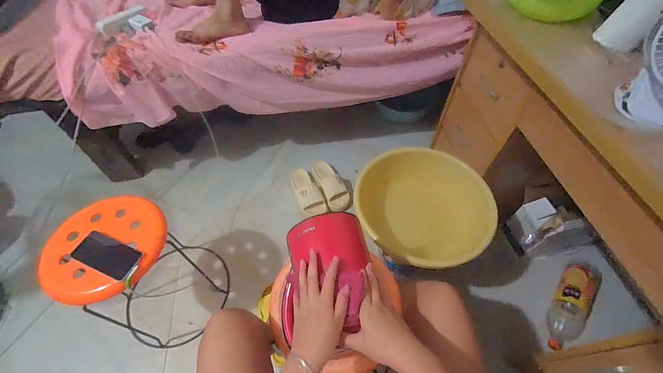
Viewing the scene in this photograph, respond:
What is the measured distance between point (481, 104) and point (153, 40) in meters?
1.069

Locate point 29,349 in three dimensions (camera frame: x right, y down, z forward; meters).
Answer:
(-0.973, 0.528, 0.952)

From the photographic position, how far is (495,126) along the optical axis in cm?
82.6

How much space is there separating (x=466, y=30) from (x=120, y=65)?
1.137 meters

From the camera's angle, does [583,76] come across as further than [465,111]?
No

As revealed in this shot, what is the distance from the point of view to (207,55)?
0.989 metres

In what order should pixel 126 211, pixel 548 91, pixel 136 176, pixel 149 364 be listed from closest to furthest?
1. pixel 548 91
2. pixel 126 211
3. pixel 149 364
4. pixel 136 176

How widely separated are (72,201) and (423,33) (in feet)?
4.991

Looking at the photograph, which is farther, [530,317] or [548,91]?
[530,317]

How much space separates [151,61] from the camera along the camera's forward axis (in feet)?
3.122

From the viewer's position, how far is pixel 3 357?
954 mm

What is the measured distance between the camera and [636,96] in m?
0.474

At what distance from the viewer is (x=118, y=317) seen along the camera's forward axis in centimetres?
97.8

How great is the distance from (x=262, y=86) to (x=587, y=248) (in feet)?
4.109

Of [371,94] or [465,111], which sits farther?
[371,94]

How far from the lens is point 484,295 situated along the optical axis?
1.068 m

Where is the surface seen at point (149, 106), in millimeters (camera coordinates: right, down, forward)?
(-626, -275, 1016)

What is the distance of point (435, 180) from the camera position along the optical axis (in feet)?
2.975

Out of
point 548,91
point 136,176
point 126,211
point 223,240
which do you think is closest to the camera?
point 548,91

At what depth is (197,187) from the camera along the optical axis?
51.78 inches

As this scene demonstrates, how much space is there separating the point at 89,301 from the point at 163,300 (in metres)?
0.404

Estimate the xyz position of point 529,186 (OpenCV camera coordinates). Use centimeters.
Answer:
(68.4, -0.1, 101.7)

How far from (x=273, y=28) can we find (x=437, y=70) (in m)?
0.607
